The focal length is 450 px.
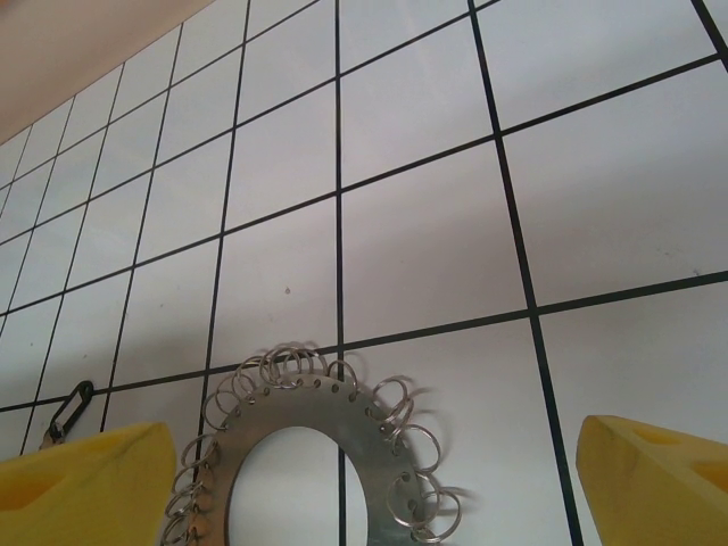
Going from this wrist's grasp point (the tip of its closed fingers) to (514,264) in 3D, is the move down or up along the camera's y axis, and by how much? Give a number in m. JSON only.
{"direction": "up", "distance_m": 0.041}

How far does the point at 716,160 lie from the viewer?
183 millimetres

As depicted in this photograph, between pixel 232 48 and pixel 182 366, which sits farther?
pixel 232 48

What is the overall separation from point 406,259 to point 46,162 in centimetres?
53.3

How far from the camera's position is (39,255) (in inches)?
18.30

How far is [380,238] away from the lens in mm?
253

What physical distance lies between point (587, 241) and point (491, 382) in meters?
0.075

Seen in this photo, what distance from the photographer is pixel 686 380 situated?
16.2 centimetres

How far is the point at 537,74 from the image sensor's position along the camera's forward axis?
0.240 metres

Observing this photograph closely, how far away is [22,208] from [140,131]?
212 mm

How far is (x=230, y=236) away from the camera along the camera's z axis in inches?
12.59

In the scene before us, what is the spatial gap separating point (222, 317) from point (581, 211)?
0.721ft

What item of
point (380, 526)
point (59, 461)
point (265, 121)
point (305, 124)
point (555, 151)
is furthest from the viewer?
point (265, 121)

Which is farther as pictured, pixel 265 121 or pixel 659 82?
pixel 265 121

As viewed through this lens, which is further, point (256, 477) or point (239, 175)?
point (239, 175)

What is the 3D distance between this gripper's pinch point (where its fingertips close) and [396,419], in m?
0.123

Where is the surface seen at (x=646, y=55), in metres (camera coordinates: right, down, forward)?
(0.136, -0.107, 0.214)

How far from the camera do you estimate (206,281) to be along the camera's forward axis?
315 mm

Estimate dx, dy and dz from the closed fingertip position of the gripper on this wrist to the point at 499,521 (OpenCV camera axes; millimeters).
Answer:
(52, 62, 83)

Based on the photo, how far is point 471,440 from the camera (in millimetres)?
192

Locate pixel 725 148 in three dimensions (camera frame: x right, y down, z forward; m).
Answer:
(0.149, -0.053, 0.183)

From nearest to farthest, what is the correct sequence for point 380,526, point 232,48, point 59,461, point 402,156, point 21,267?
point 59,461, point 380,526, point 402,156, point 232,48, point 21,267

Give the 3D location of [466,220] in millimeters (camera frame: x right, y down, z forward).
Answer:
(53, -30, 230)

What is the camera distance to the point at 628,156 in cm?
20.1

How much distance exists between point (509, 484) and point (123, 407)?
0.865 feet

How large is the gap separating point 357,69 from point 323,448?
0.817ft

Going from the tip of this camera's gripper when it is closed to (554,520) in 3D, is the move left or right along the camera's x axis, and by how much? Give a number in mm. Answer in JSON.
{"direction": "right", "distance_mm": 70}
